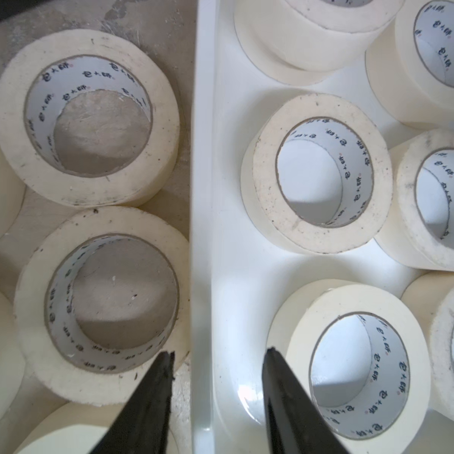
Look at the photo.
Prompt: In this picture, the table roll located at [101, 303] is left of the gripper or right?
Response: left

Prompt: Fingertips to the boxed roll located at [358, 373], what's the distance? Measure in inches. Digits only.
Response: 7.1

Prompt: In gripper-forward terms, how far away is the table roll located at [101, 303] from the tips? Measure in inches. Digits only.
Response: 3.3

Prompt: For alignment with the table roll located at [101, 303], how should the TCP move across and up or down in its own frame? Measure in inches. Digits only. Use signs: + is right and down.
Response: -3.6, 1.9

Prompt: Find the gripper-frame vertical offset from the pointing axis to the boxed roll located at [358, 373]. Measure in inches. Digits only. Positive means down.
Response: 4.6

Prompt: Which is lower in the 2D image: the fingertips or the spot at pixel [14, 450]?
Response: the spot at pixel [14, 450]

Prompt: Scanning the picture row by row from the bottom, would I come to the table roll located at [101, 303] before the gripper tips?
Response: no

